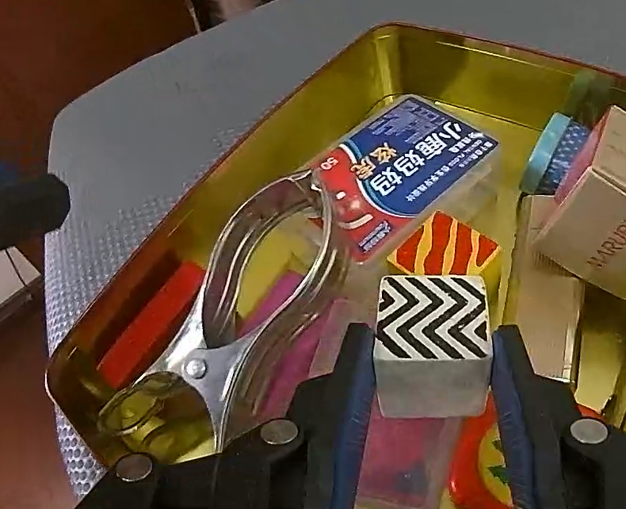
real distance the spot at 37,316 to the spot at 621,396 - 136.0 cm
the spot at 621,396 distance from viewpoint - 13.4 cm
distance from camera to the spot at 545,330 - 14.8 cm
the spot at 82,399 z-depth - 16.1 cm
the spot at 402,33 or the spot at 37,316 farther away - the spot at 37,316
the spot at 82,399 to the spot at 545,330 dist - 16.6 cm
